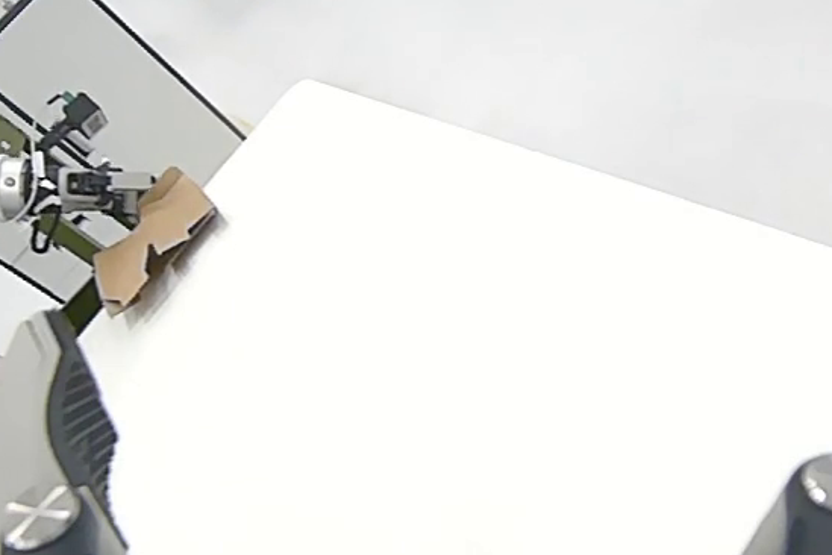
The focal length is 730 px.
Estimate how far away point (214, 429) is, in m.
0.524
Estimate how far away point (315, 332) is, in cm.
51.7
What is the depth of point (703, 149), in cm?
130.8
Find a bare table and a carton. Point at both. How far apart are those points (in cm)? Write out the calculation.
Bare table: pixel (500, 231), depth ≈ 45.9 cm
Carton: pixel (156, 231), depth ≈ 75.9 cm
Difference in the image plane ≈ 35.7 cm
Depth difference = 75.9 − 45.9 = 30.0 cm
Total distance = √(difference in the image plane² + depth difference²) = √(35.7² + 30.0²) = 46.6 cm
